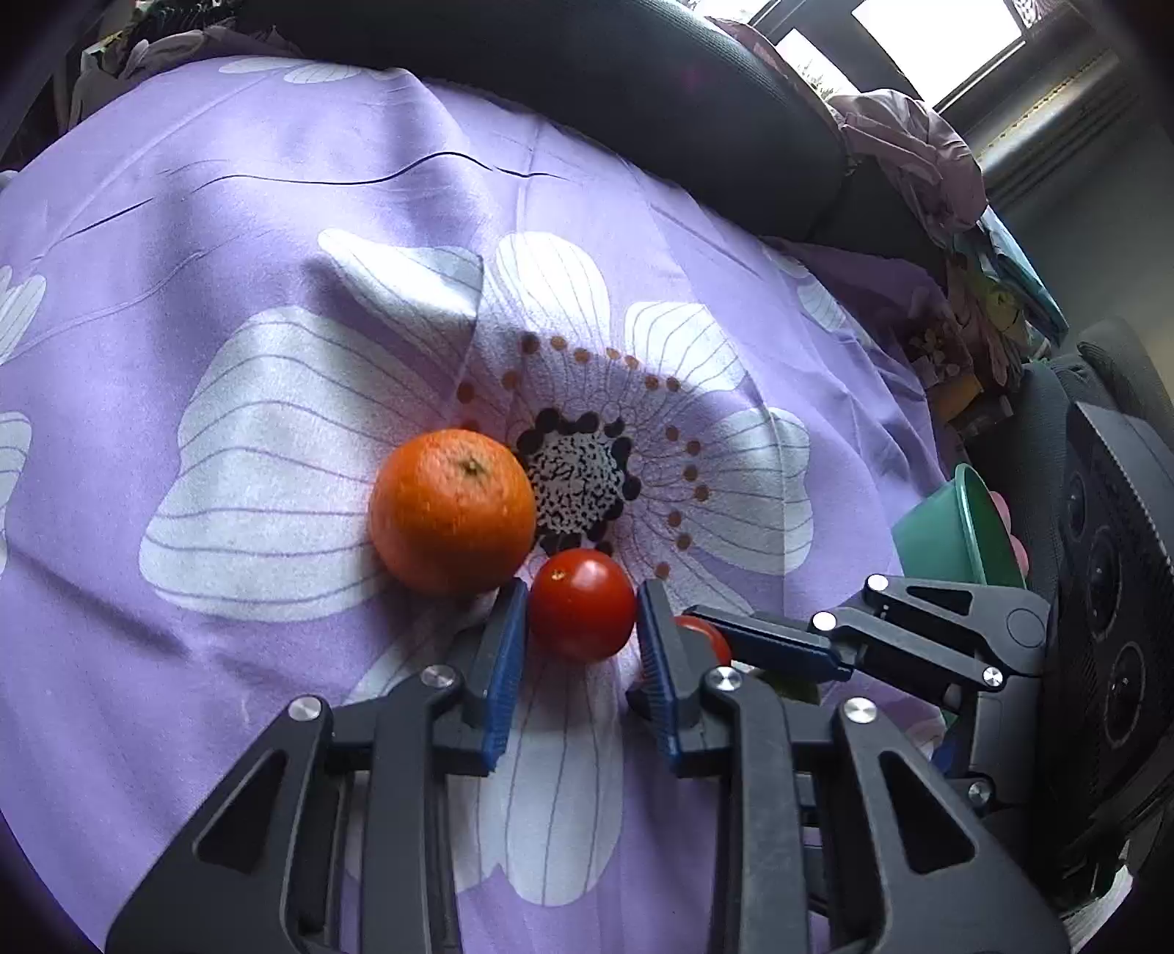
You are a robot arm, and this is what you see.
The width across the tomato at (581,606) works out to 0.027 m.
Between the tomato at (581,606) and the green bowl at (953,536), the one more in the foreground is the tomato.
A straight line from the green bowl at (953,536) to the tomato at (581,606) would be 0.206 m long.
